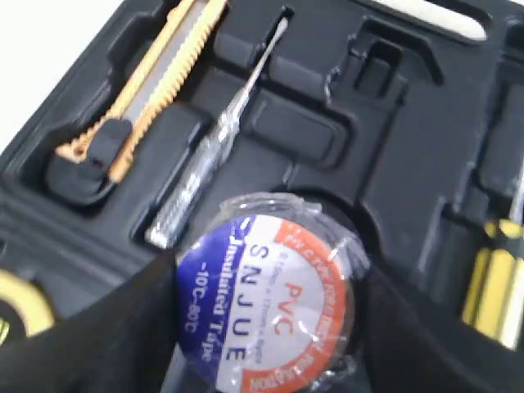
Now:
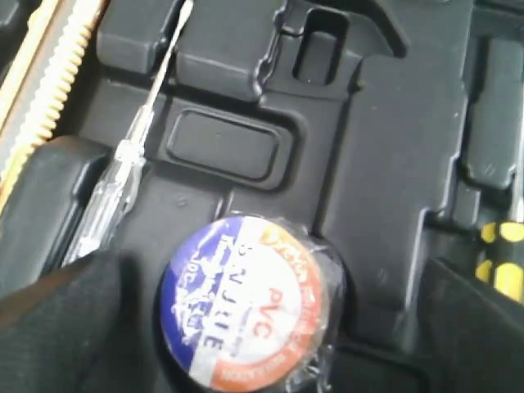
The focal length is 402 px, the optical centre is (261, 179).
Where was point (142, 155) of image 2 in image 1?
[237, 126]
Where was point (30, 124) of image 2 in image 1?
[161, 88]
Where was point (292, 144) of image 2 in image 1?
[346, 137]
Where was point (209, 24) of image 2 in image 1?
[298, 39]
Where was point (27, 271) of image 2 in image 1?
[147, 190]
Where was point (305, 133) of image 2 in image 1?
[357, 130]
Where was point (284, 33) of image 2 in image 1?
[351, 54]
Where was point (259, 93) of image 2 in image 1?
[328, 96]
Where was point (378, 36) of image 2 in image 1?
[425, 68]
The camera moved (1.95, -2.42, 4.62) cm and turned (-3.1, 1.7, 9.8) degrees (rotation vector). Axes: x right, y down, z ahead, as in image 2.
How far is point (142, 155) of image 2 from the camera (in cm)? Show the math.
Match in image 1: (237, 126)
Lens distortion: small
Corrected for the turn = (237, 126) rotated by (3.1, -1.7, -9.8) degrees = (214, 110)
Shift in x = 214 - 142 = 72 px
Pixels from centre = 214 - 261 = -47 px
Depth = (focal length × move right - pixels from centre × move ahead) / shift = (402 × 1.95 - (-47) × 4.62) / 72 = (783.9 - (-217.14)) / 72 = 1001.04 / 72 = 13.9 cm
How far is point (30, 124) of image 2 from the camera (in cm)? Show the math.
Match in image 1: (161, 88)
Lens distortion: small
Corrected for the turn = (161, 88) rotated by (3.1, -1.7, -9.8) degrees = (131, 84)
Shift in x = 131 - 30 = 101 px
Pixels from centre = 131 - 261 = -130 px
Depth = (focal length × move right - pixels from centre × move ahead) / shift = (402 × 1.95 - (-130) × 4.62) / 101 = (783.9 - (-600.6)) / 101 = 1384.5 / 101 = 13.7 cm
